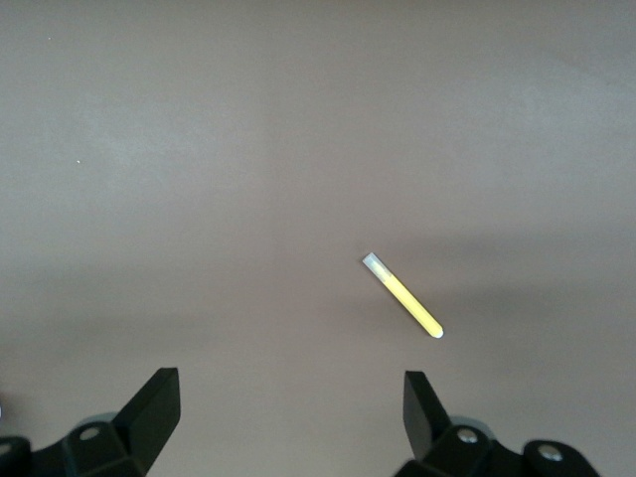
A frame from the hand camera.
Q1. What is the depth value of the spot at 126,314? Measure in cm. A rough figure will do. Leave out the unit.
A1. 46

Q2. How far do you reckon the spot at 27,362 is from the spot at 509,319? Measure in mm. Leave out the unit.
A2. 595

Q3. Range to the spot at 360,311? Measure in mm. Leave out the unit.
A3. 465

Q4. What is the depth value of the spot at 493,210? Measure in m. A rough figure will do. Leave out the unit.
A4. 0.45

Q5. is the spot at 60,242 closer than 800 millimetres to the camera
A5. Yep.

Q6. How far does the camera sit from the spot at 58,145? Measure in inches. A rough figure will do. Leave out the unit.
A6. 17

